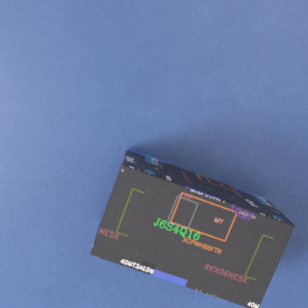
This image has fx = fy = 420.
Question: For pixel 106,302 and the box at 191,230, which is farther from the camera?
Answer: Pixel 106,302.

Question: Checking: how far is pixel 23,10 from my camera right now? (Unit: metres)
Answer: 0.303 m.

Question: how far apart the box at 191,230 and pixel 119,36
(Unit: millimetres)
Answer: 150 mm.

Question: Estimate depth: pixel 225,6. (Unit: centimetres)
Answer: 30.6 cm.

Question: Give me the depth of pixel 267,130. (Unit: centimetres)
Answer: 32.3 cm.

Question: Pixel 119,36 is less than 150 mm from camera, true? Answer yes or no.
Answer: No.

